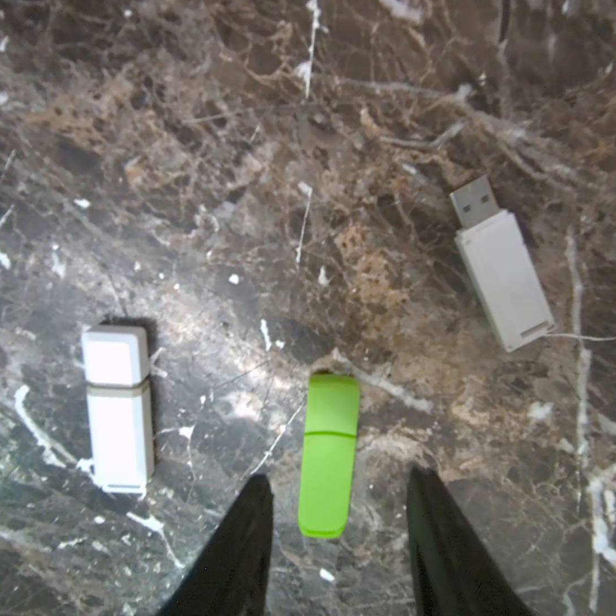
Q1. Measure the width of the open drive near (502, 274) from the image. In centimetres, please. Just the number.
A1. 2.0

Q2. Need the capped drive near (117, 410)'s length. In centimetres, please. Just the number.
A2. 5.9

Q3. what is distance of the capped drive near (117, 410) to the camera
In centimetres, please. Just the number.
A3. 12.6

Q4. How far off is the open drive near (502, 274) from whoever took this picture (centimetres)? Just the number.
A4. 12.0

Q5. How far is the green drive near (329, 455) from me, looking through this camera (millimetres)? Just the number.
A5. 131

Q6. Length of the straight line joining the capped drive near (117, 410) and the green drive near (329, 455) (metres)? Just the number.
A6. 0.073

